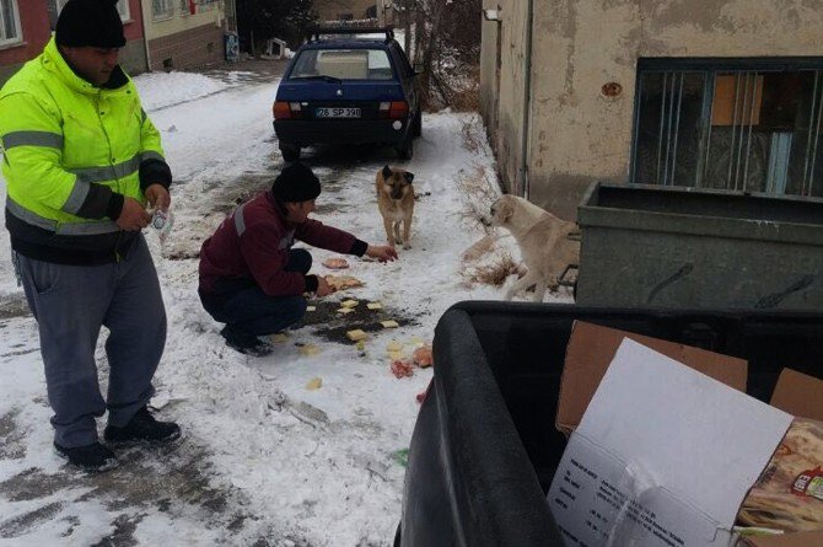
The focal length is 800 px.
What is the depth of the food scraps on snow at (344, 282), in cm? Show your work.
Opposite edges: (327, 282), (363, 283)
Actual span ≈ 29.8 cm
Span in the image = sqrt((363 - 327)^2 + (283 - 282)^2) = 36 px
Depth = focal length * actual span / span in the image = 800 * 29.8 / 36 = 662.2 cm
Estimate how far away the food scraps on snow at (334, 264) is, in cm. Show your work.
Opposite edges: (322, 263), (348, 263)
Actual span ≈ 23.8 cm
Span in the image = 348 - 322 = 26 px
Depth = focal length * actual span / span in the image = 800 * 23.8 / 26 = 732.3 cm
